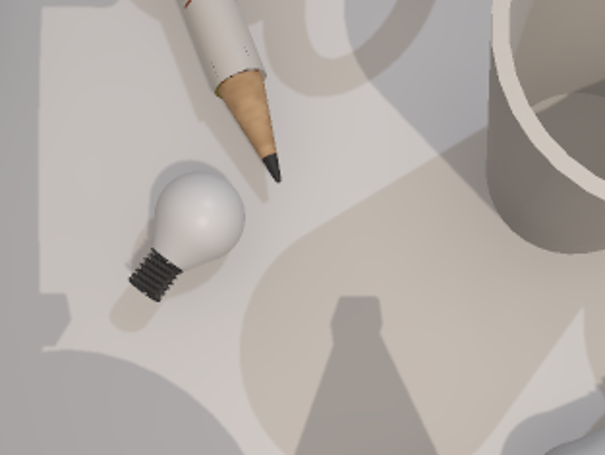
> How far is it from the surface at 163,95 over to the surface at 91,308?
They're about 7.1 cm apart.
> What distance is the surface at 300,219 from the camera at?
It's about 23.8 cm away.
> Camera distance of the surface at 91,308?
Looks like 24.0 cm.
